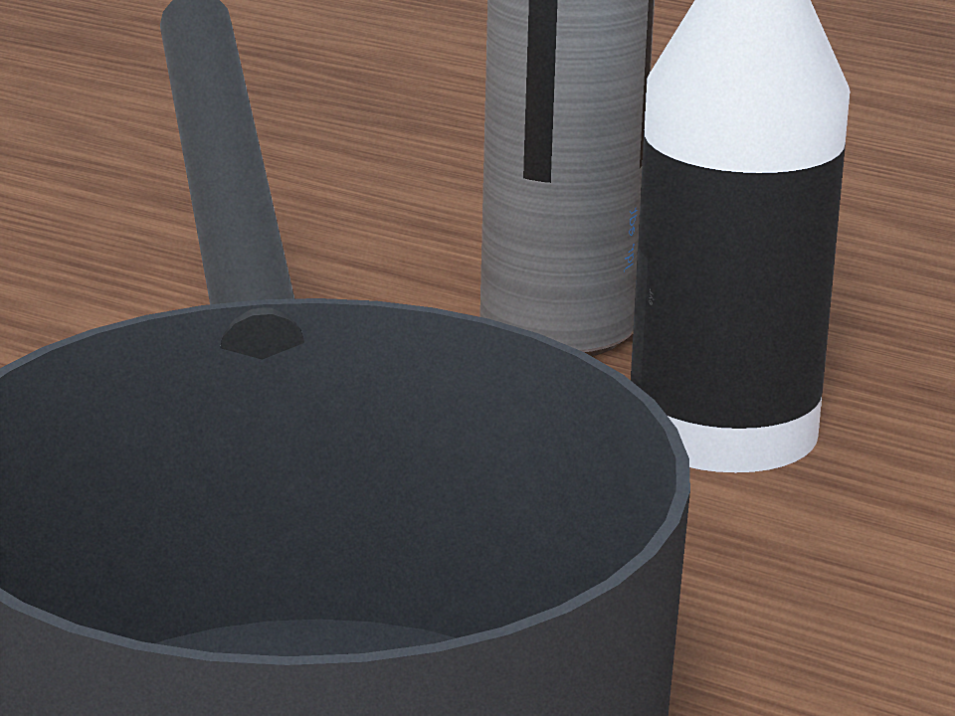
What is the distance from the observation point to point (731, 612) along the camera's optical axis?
0.662 m

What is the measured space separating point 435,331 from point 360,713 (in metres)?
0.161

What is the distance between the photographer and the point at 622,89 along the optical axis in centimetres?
76.6

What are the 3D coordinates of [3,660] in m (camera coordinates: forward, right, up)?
(0.485, -0.095, -0.060)

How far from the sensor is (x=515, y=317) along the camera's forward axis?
799mm

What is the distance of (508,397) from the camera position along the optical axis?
604 millimetres

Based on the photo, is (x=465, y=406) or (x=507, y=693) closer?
(x=507, y=693)

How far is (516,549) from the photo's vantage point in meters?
0.619

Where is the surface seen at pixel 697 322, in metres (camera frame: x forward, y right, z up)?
(0.717, 0.065, 0.010)

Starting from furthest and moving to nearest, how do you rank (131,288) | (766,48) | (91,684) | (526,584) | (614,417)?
(131,288), (766,48), (526,584), (614,417), (91,684)

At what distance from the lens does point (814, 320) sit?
725 mm

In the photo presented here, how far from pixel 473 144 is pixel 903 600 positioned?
0.371 m

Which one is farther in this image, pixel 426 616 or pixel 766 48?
pixel 766 48

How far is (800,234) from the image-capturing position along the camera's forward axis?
0.706m

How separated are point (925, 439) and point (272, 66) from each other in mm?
417

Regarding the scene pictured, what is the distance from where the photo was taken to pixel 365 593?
2.109 ft

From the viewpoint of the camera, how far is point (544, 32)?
754 millimetres

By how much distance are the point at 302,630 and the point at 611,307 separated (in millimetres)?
202

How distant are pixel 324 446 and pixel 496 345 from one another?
0.057m

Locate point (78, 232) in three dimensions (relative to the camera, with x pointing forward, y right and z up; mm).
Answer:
(894, -147, 46)

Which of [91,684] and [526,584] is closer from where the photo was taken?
[91,684]

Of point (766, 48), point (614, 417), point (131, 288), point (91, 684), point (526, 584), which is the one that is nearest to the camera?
point (91, 684)

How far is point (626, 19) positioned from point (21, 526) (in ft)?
0.895
